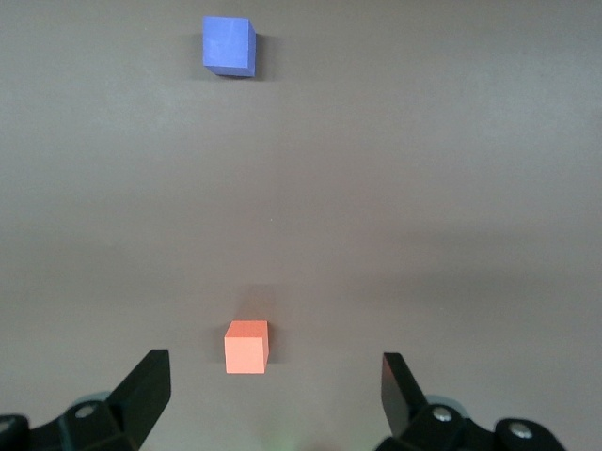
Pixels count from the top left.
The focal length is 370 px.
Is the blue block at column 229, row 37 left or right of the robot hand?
Left.
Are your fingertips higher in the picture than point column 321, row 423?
Yep.
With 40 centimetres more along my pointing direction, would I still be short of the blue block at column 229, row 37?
Nope.
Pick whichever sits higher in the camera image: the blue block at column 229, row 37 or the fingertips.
The blue block at column 229, row 37.
